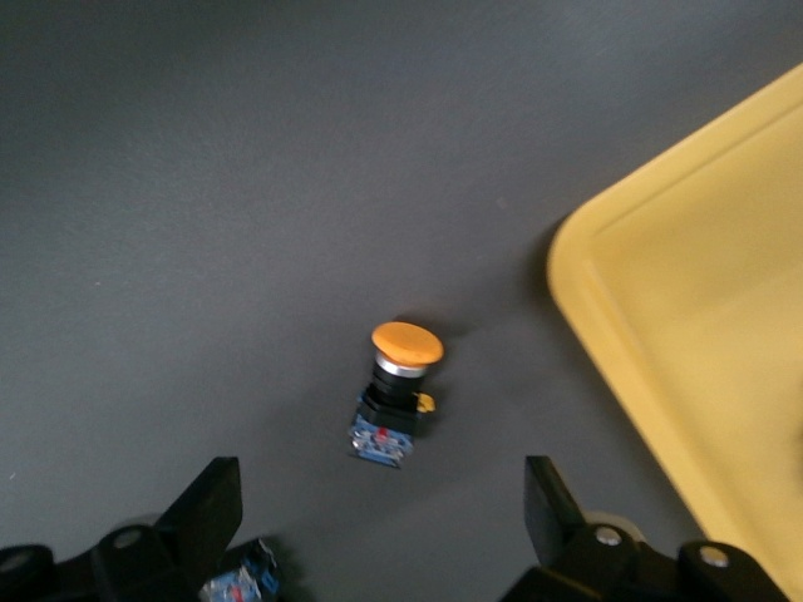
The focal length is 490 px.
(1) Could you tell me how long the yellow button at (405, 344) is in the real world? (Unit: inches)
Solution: Around 1.5 in
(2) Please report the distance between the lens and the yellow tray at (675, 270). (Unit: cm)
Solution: Around 25.8 cm
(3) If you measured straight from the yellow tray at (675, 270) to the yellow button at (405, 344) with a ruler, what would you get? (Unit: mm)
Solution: Around 150 mm
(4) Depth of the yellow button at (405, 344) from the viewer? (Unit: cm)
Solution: Around 25.2 cm
